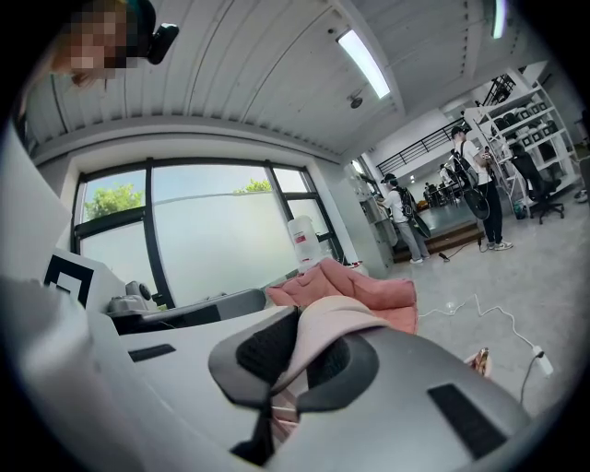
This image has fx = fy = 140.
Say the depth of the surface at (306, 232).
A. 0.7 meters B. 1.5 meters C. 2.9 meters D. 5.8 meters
B. 1.5 meters
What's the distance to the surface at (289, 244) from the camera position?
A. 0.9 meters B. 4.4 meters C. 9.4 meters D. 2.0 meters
D. 2.0 meters
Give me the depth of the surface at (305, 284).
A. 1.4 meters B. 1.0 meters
B. 1.0 meters
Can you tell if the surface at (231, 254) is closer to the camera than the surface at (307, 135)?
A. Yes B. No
A. Yes
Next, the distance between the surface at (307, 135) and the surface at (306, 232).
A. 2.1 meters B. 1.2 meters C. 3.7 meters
A. 2.1 meters
